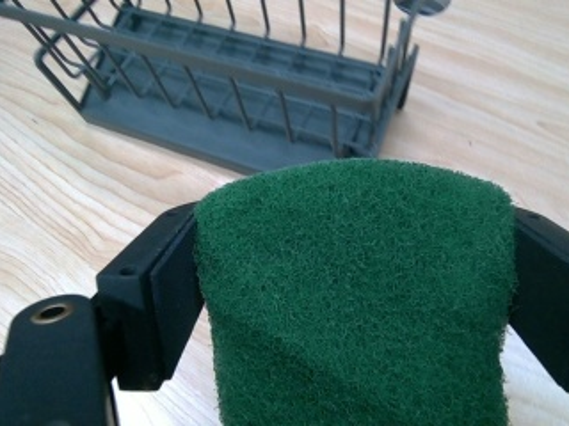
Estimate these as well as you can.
Estimate, in the real 3D scene, the distance from point (x=63, y=80) to the green scouring sponge at (x=358, y=293). Answer in centimetres. Answer: 35.7
What distance separates point (x=296, y=66) from point (x=390, y=78), in centimetres? Answer: 9.5
So how far away from us is the green scouring sponge at (x=358, y=293) in this picture, in centimetres? Answer: 7.7
